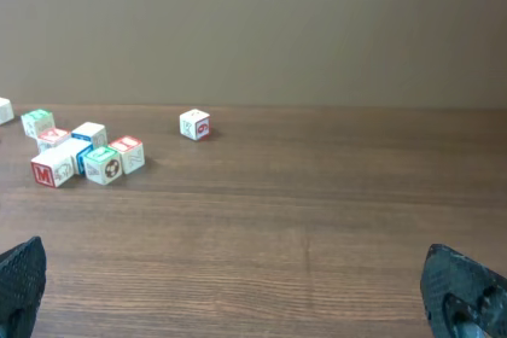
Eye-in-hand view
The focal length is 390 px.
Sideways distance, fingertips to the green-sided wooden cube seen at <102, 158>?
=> 14.7 centimetres left
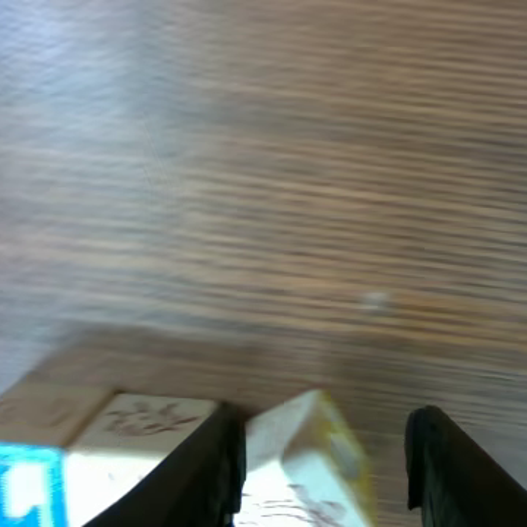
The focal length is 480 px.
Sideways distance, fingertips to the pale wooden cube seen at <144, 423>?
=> 4.9 centimetres left
